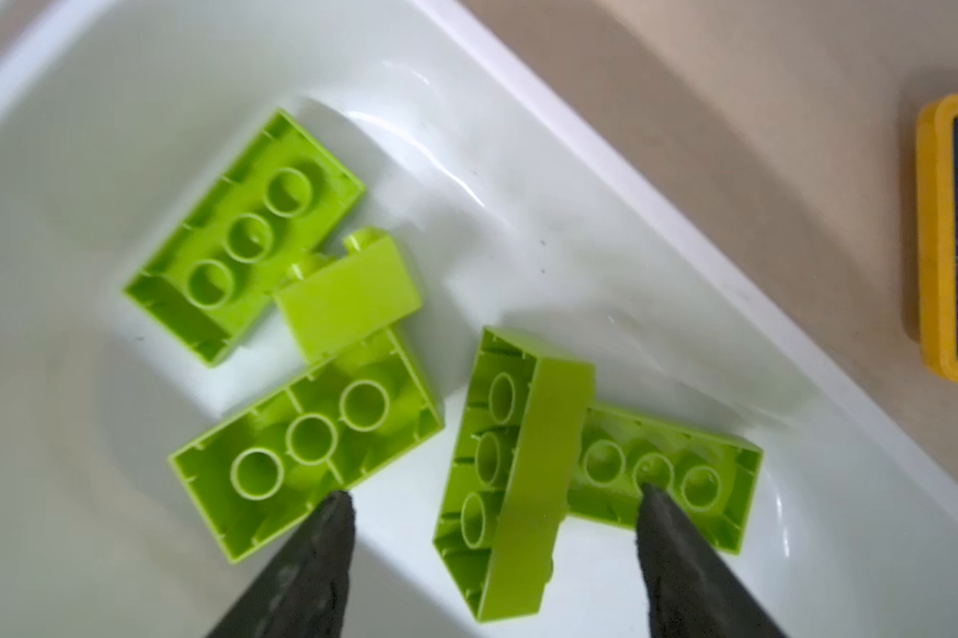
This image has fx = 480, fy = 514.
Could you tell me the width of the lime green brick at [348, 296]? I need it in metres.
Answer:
0.020 m.
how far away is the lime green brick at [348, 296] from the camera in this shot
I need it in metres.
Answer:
0.121 m.
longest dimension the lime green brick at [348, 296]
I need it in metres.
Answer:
0.032 m.
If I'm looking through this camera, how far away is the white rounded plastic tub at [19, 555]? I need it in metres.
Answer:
0.113 m.
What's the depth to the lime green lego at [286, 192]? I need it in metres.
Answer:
0.140 m.
